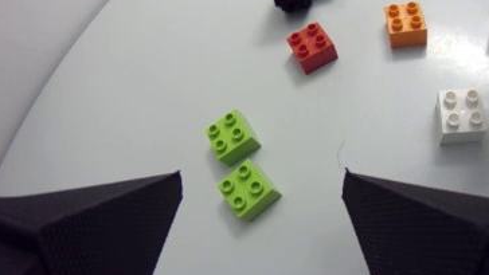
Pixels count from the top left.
The real-world width of the green brick at (249, 191) is close to 3.1 centimetres.
The distance between the lens and the green brick at (249, 191) is 20.3 centimetres.
